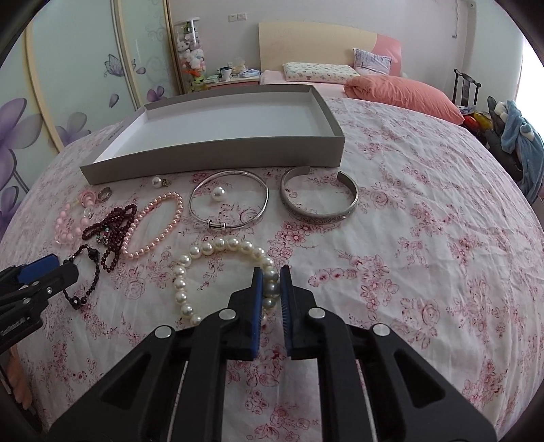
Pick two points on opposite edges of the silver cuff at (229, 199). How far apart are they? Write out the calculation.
Real span ~ 7.1 cm
Opposite edges: (189, 211), (268, 189)
Apparent span = sqrt((268 - 189)**2 + (211 - 189)**2) = 82 px
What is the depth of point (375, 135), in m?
0.249
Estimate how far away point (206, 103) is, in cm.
32.5
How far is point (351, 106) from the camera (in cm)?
32.5
